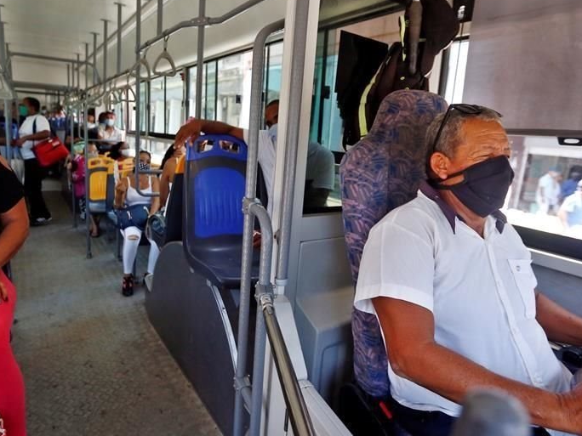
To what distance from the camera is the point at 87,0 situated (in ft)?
15.7

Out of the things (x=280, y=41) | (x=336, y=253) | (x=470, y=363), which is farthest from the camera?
(x=280, y=41)

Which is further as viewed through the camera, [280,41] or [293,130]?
[280,41]

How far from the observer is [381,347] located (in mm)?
1200

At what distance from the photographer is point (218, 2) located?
4048 mm

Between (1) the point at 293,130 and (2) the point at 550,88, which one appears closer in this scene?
(1) the point at 293,130

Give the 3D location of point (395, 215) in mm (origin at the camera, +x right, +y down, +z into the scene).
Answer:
(263, -7, 1094)

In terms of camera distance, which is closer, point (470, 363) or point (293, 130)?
point (470, 363)

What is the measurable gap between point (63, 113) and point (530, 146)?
8916 millimetres

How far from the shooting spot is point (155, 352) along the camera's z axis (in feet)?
7.83

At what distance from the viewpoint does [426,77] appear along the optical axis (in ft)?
5.77

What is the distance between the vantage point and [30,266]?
354cm

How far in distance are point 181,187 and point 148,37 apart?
4885 mm

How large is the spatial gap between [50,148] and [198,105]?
11.9 feet

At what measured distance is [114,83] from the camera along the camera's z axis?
5.02m

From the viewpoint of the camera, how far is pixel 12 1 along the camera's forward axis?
5.03 metres

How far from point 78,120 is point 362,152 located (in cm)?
608

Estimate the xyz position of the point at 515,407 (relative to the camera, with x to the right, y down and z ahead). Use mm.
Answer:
(144, 123, 283)

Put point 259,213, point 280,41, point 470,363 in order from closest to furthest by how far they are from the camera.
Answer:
point 470,363 < point 259,213 < point 280,41

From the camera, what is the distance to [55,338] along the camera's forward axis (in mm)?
2416

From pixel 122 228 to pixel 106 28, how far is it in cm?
378

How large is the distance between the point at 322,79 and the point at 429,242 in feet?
2.72

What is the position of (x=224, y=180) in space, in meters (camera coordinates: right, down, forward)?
(-0.35, -0.20, 2.17)
